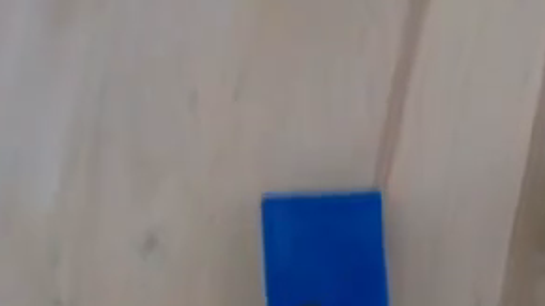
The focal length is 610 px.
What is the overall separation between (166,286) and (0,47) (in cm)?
8.8

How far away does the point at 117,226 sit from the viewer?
19.3 cm

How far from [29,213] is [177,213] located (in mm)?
43

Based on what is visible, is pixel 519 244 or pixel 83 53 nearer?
pixel 519 244

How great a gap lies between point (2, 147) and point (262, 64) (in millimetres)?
81

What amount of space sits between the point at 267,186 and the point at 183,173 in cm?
2.6

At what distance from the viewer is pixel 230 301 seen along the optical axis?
0.187 metres

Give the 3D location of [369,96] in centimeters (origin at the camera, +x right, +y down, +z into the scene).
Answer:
(3.1, -1.8, 19.3)

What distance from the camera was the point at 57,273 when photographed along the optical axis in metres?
0.193

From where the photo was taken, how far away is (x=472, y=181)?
0.186 m

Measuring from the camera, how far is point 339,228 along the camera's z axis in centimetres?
16.9

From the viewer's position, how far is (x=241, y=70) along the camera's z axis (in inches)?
7.78

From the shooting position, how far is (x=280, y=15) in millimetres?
199

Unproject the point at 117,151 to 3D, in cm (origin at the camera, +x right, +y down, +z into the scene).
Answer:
(-4.6, 0.0, 19.7)

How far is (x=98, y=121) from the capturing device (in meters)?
0.199

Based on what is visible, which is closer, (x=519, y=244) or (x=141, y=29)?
(x=519, y=244)

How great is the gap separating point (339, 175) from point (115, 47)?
0.258ft

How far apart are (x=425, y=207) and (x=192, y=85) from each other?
8.1cm

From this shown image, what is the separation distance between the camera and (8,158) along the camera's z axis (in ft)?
0.654

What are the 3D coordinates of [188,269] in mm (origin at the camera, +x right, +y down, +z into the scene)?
(-25, 36, 189)
